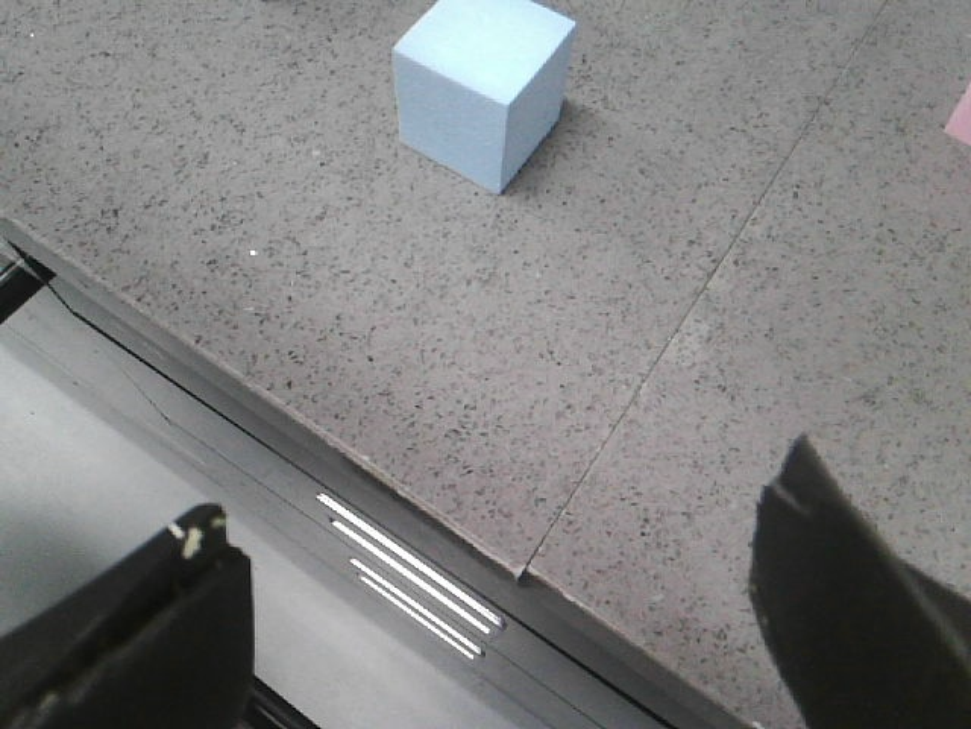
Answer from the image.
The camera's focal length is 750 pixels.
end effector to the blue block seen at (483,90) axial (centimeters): 23
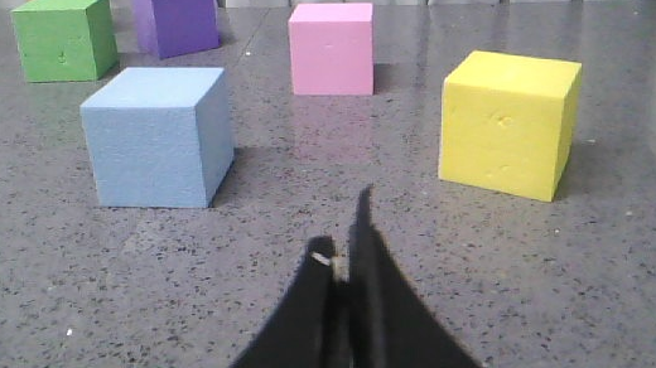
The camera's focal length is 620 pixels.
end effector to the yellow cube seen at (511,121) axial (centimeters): 20
